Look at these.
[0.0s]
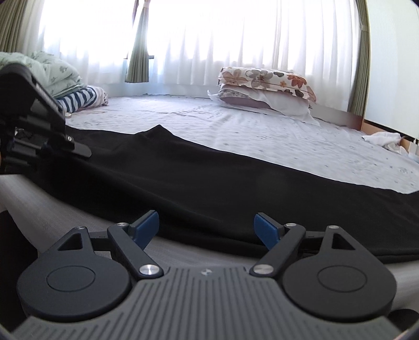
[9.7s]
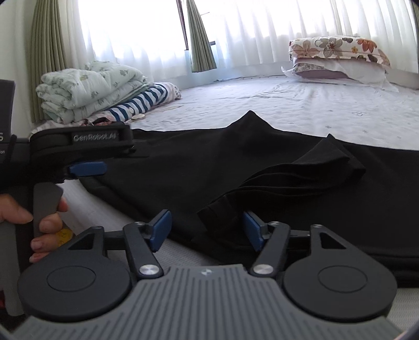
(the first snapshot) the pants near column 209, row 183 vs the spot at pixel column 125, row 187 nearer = The spot at pixel column 125, row 187
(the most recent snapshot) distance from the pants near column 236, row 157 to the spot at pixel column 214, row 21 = 191.1cm
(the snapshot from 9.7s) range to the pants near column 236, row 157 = 27.7cm
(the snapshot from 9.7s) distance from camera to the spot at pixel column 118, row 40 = 111.7cm
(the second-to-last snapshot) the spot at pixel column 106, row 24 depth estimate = 124.1cm
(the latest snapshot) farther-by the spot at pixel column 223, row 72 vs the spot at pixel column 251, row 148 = 155.0cm
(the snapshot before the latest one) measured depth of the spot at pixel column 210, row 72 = 171.1cm
